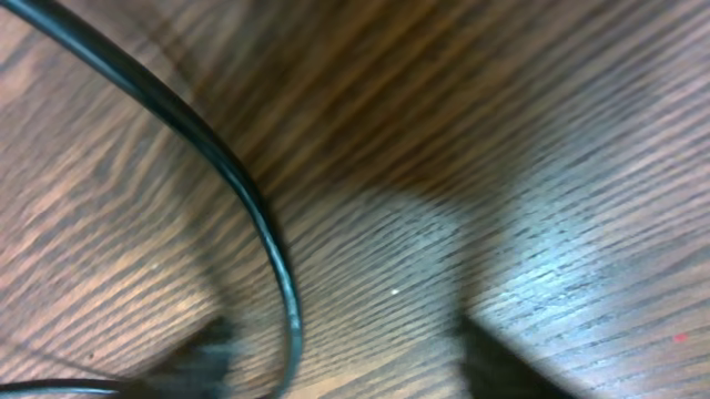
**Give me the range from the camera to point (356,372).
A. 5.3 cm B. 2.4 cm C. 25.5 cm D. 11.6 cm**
D

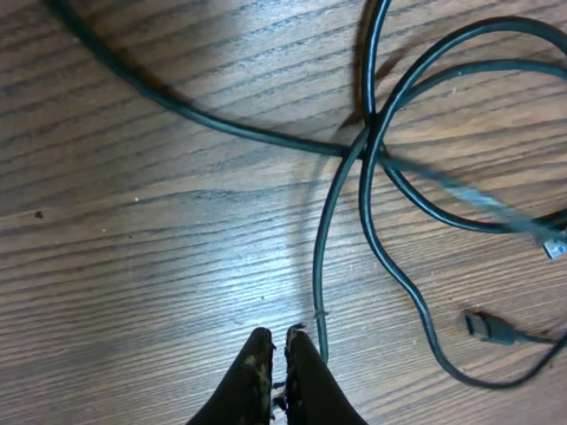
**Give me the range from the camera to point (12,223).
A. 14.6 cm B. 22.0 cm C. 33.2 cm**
A

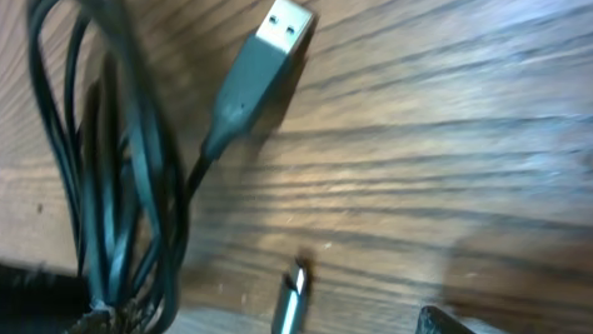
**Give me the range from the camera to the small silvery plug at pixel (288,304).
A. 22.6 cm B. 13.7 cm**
B

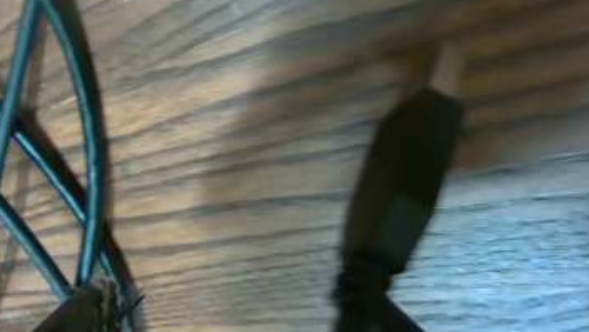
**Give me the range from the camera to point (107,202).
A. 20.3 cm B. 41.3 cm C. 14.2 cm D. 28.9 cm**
C

